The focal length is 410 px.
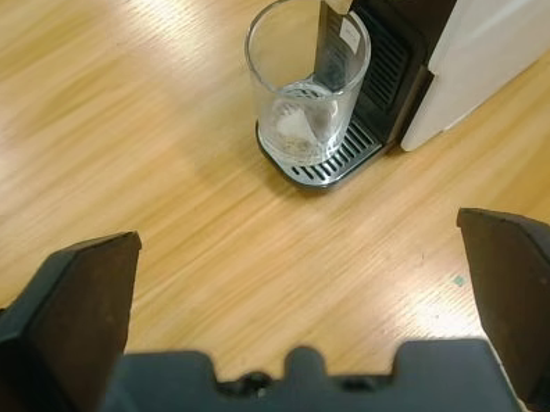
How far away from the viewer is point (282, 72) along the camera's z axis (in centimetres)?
32.7

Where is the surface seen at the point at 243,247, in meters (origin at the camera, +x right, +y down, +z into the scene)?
(-0.024, 0.032, 0.317)

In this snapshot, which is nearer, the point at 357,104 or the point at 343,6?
the point at 343,6

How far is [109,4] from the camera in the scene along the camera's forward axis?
40.8cm

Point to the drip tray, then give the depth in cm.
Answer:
[325,160], 31.6 cm

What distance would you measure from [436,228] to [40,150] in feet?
1.06

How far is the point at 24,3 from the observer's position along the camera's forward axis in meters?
0.41

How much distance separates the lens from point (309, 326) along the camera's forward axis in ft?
0.96

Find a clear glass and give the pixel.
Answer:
[307,76]

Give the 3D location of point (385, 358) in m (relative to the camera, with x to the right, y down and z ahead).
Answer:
(0.080, 0.110, 0.284)

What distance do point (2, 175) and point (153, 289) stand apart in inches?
6.11

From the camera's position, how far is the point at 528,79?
37.7 centimetres

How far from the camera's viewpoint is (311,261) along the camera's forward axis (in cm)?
31.3

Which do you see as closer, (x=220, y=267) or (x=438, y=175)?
(x=220, y=267)

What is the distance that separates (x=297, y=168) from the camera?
12.35 inches

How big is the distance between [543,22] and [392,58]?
0.415ft

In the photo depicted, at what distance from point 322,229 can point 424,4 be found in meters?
0.16

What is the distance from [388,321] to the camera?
294mm

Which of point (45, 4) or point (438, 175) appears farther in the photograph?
point (45, 4)
